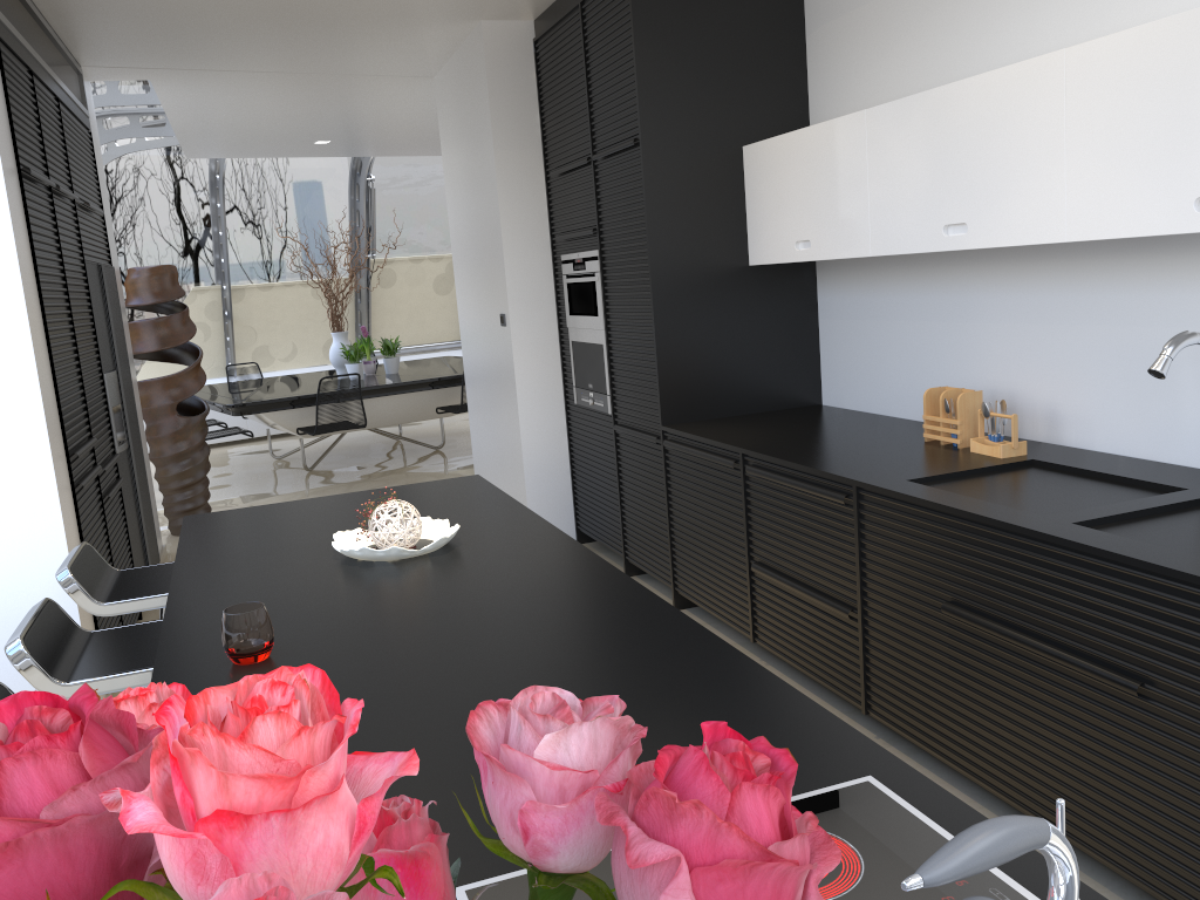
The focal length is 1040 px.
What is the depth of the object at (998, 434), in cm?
339.4
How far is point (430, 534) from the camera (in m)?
2.757
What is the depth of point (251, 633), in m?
1.968
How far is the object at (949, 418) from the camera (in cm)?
362.7
